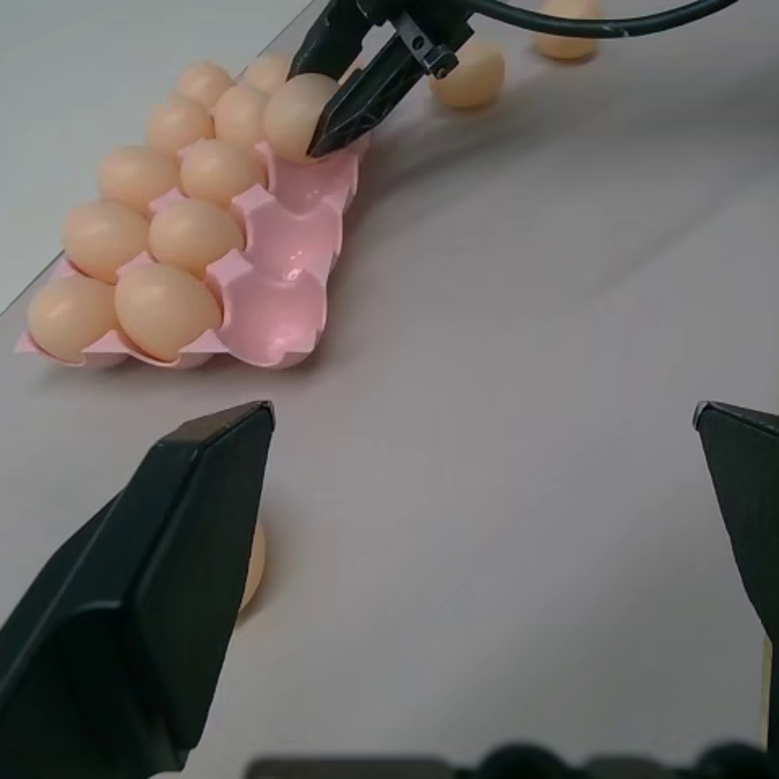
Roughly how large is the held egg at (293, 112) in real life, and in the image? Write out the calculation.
True span: about 4.4 cm
Edge pixels: (276, 153), (310, 75)
Span in the image = sqrt((310 - 276)^2 + (153 - 75)^2) = 85 px
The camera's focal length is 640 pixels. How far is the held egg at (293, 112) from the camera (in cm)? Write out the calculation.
Depth = focal length * true span / span in the image = 640 * 4.4 / 85 = 33.1 cm
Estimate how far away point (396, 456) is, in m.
0.251
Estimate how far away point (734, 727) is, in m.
0.182
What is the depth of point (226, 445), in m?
0.081
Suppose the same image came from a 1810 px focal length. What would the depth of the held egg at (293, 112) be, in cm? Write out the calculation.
Depth = focal length * true span / span in the image = 1810 * 4.4 / 85 = 93.7 cm
